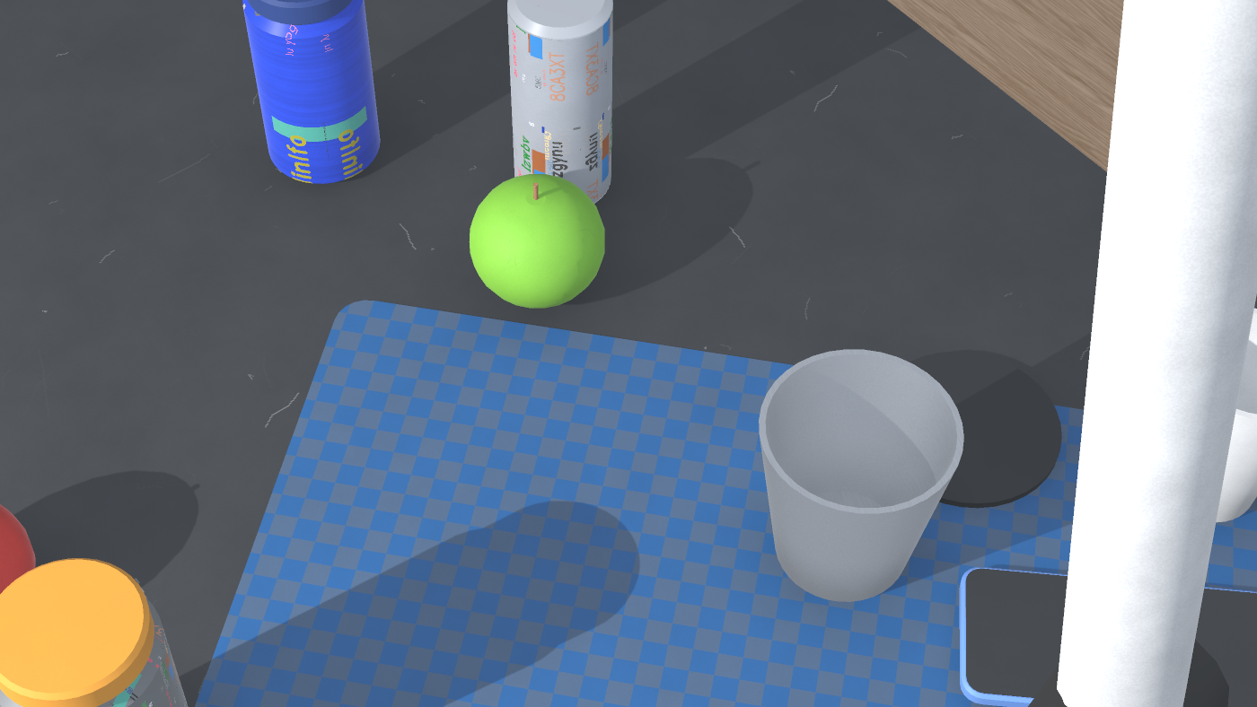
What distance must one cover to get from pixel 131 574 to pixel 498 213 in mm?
252

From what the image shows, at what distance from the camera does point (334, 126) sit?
42.67 inches

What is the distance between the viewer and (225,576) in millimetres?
963

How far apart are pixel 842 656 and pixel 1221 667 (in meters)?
0.172

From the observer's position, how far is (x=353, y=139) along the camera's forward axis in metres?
1.099

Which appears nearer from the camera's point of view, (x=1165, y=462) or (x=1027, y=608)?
(x=1165, y=462)

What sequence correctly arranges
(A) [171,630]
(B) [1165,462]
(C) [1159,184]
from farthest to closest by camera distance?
1. (A) [171,630]
2. (B) [1165,462]
3. (C) [1159,184]

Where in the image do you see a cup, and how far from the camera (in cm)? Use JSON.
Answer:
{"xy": [857, 459], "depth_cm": 97.7}

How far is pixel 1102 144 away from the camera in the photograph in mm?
2366

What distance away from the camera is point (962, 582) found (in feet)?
3.140

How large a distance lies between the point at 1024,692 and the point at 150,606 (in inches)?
15.25

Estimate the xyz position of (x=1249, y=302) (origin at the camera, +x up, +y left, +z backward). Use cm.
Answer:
(1.4, -17.3, -56.8)

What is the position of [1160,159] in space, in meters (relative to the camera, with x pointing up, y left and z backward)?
(0.050, -0.137, -0.525)

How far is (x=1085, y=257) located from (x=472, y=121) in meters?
0.348

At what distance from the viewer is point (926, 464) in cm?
94.3

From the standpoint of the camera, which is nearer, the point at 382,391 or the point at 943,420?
the point at 943,420

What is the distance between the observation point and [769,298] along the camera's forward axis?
107.5 centimetres

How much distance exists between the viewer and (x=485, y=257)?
3.387 ft
